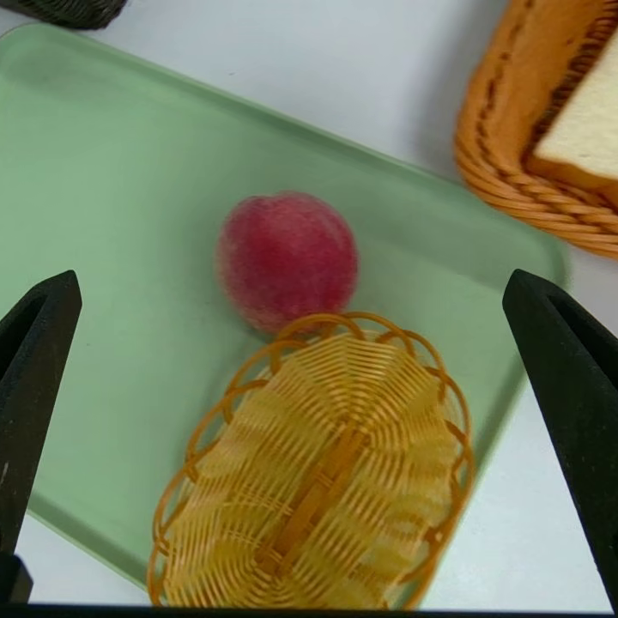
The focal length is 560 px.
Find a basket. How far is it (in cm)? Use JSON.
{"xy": [316, 494], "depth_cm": 28.0}
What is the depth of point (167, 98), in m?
0.349
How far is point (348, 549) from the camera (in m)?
0.270
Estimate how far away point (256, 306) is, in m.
0.260
